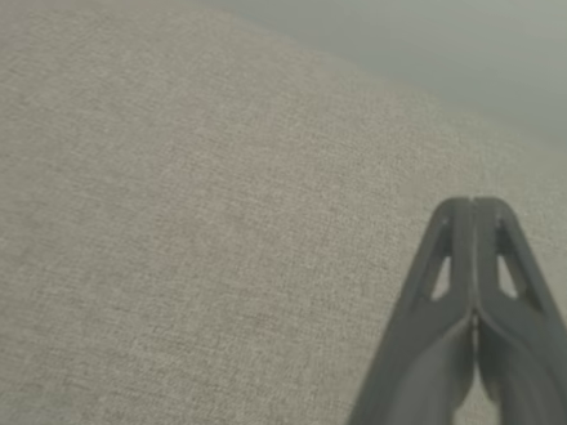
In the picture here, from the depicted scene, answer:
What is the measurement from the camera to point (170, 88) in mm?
338

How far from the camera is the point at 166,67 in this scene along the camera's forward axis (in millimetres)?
355

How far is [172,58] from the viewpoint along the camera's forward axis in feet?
1.195

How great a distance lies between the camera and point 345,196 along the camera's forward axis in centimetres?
30.5

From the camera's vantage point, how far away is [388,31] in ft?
2.211

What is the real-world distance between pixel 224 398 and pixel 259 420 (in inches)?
0.50

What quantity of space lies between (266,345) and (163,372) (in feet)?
0.109

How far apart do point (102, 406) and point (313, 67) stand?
261 millimetres

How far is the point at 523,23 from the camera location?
639 mm

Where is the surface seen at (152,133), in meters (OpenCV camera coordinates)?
(-0.055, -0.035, 0.304)

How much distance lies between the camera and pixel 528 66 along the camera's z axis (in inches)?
26.37

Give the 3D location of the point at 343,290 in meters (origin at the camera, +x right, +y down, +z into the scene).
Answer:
(0.023, 0.031, 0.259)

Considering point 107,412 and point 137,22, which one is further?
point 137,22

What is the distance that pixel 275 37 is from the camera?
0.434 metres

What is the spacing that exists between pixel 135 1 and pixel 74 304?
23.8cm

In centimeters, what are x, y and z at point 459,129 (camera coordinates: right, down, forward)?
(11.1, -5.2, 40.5)

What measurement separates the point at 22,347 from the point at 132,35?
0.206 metres

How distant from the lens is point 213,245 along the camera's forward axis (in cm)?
26.2

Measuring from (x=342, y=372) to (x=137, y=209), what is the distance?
0.324 feet
